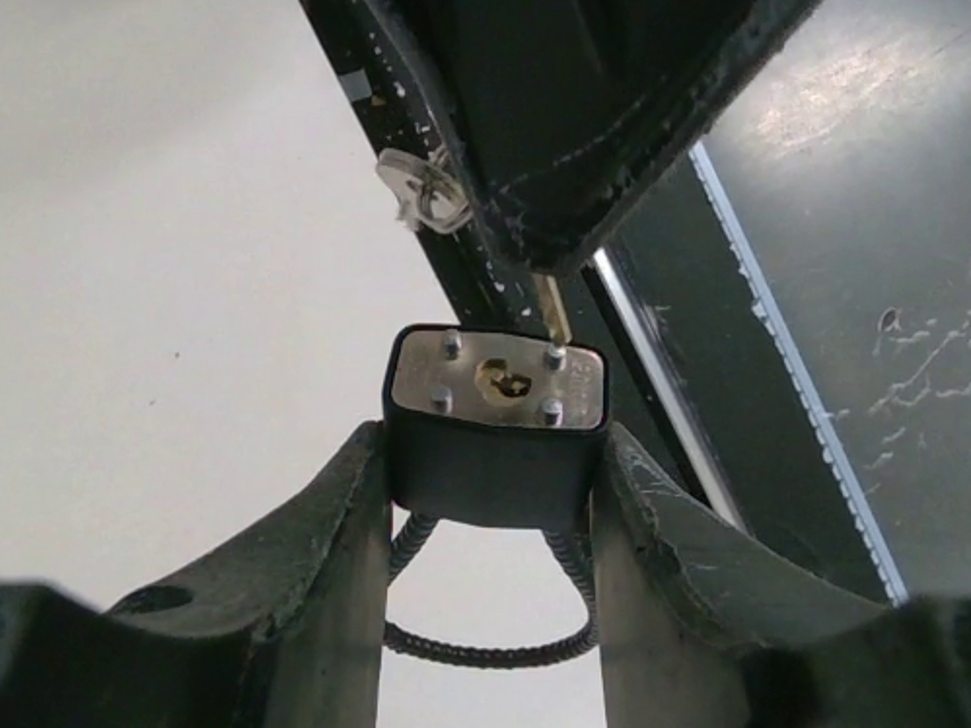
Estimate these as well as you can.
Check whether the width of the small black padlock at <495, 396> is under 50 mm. Yep.
